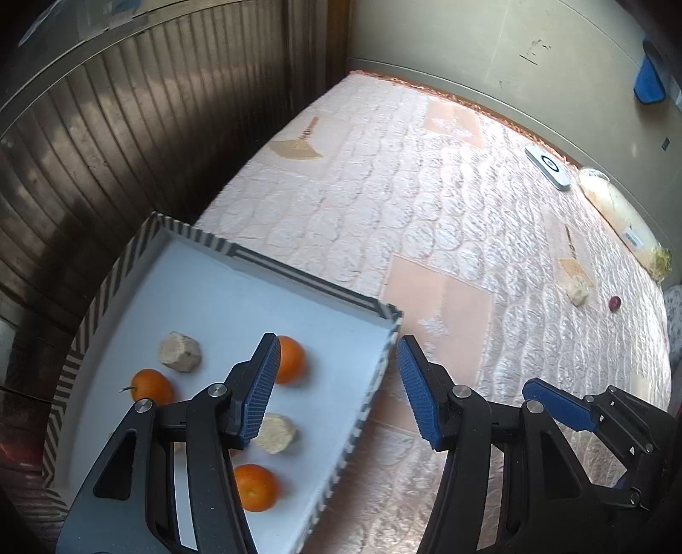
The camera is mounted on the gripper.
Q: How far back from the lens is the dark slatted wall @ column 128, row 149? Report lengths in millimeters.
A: ~200 millimeters.
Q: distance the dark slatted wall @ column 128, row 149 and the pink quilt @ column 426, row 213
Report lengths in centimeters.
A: ~34 centimeters.
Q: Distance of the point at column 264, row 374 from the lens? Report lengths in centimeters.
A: ~9 centimeters.
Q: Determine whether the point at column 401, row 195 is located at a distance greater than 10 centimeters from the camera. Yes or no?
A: Yes.
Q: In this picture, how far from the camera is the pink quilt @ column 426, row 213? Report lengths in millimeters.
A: ~249 millimeters.
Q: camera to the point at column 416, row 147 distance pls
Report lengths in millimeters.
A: ~304 millimeters.
